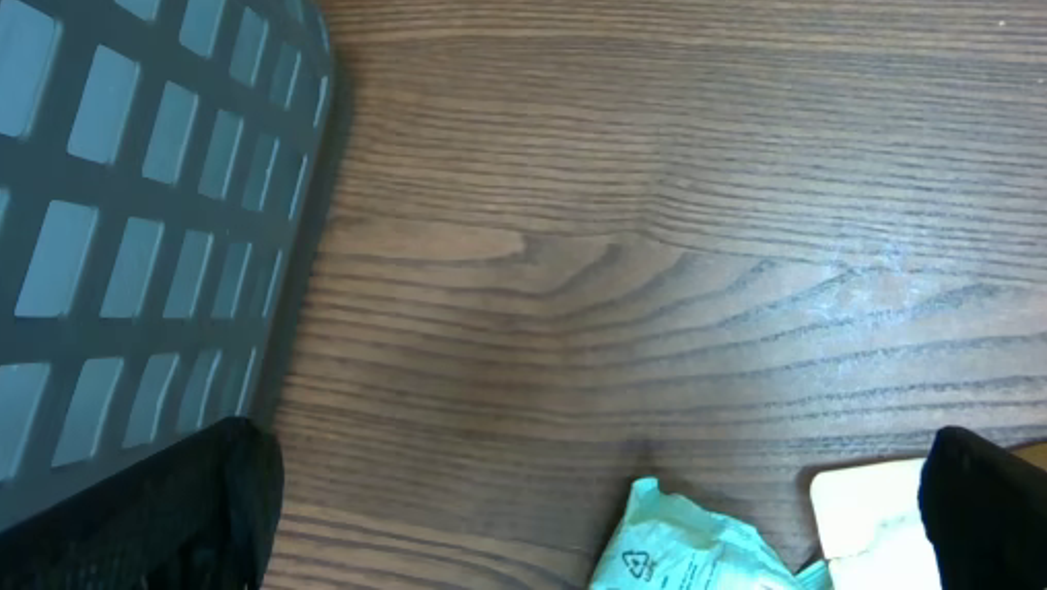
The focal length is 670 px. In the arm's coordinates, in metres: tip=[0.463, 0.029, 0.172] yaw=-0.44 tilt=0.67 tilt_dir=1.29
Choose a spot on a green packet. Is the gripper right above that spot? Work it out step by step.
Green packet: pixel (683, 547)
Going straight down, the gripper lands at: (644, 393)
Error right in the picture ≈ 0.014 m
Error up in the picture ≈ -0.052 m
Picture right, in the arm's axes = (cos(yaw), sin(yaw)) = (cos(-0.44), sin(-0.44)) = (0.905, -0.426)
Picture up, in the arm's axes = (-sin(yaw), cos(yaw)) = (0.426, 0.905)
Move = error right × picture right + error up × picture up = 0.014 × (0.905, -0.426) + (-0.052) × (0.426, 0.905) = (-0.009, -0.053) m
New position = tip + move = (0.463, 0.029) + (-0.009, -0.053) = (0.454, -0.024) m
Distance to move = √((-0.009)² + (-0.053)²) = 0.054 m
Lined up (within 0.02 m)? 0.054 ≥ 0.02, so no
